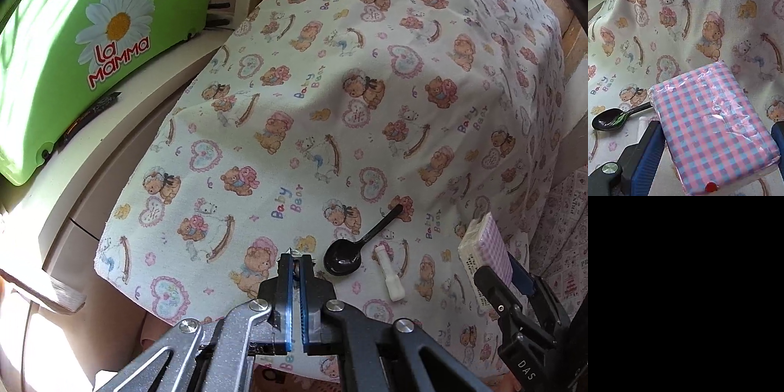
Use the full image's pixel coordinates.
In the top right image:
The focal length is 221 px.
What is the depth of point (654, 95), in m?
0.127
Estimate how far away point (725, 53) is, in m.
0.208
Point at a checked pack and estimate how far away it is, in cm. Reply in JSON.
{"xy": [713, 128], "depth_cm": 10.9}
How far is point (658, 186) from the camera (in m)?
0.160
